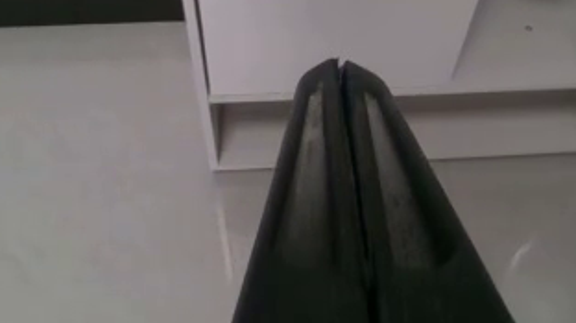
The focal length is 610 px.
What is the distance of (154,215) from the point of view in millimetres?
581

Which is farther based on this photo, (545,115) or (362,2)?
(545,115)

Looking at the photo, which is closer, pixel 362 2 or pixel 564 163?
pixel 362 2

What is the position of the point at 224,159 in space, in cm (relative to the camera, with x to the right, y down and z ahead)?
(-6.3, -0.3, 59.5)

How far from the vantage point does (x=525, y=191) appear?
610mm

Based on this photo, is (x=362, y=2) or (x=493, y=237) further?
(x=493, y=237)

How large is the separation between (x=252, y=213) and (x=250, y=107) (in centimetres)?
11.1

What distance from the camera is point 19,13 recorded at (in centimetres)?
67.1

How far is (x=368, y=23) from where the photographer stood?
17.61 inches

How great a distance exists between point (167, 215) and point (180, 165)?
55 millimetres

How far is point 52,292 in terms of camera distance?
0.539 meters

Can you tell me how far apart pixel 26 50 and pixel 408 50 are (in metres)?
0.440

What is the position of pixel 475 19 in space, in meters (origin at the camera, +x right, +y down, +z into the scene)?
(0.173, -0.132, 0.546)

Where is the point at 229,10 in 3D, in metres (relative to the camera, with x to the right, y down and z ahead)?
(-0.042, -0.109, 0.423)

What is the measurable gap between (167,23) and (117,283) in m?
0.310

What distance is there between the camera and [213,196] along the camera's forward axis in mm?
594

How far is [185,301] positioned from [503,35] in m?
0.371

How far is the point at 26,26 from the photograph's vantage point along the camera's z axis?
68.5cm

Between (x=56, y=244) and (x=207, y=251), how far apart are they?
0.458ft

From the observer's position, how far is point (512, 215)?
23.45 inches

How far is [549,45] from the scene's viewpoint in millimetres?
533
